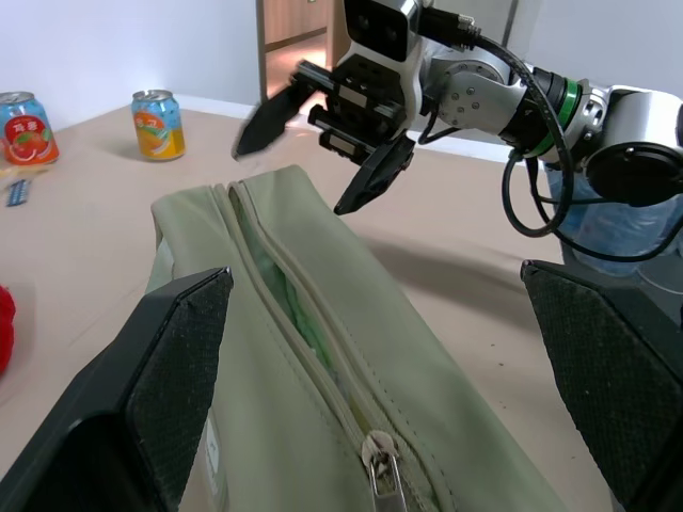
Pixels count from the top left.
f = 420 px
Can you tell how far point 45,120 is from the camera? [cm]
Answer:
54.4cm.
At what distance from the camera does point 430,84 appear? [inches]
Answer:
Close to 11.9in.
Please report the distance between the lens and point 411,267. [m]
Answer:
Its depth is about 0.414m.
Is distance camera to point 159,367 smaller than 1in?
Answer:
no
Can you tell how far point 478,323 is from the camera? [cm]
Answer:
That's 35.6cm.
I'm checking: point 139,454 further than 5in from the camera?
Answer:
no
